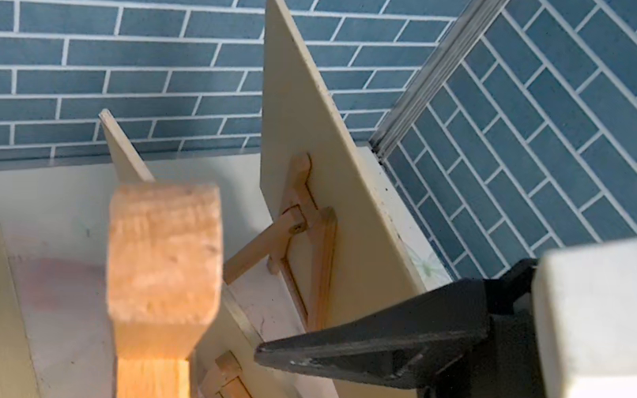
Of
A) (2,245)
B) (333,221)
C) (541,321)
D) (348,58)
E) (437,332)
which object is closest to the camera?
(541,321)

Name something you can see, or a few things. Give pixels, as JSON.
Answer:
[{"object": "small easel", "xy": [300, 243]}]

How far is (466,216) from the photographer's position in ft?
3.50

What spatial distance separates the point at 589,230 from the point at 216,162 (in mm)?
544

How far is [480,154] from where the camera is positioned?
104.9 centimetres

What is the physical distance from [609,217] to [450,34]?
1.210 ft

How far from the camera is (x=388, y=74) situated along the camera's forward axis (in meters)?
1.06

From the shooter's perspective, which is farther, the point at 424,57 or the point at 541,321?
the point at 424,57

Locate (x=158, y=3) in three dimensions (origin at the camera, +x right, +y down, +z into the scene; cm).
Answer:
(-20.4, -22.6, 69.6)

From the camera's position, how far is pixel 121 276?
0.07 m

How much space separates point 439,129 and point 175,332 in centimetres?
106.2

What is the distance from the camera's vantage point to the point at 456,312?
20.4 cm

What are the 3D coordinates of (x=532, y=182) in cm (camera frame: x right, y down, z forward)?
(30.5, -0.8, 98.4)

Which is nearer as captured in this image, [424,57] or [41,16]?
[41,16]

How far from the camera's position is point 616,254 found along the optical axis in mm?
133

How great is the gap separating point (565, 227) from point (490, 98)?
22.8 cm

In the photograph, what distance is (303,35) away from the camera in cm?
87.7

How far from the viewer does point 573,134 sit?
37.14 inches
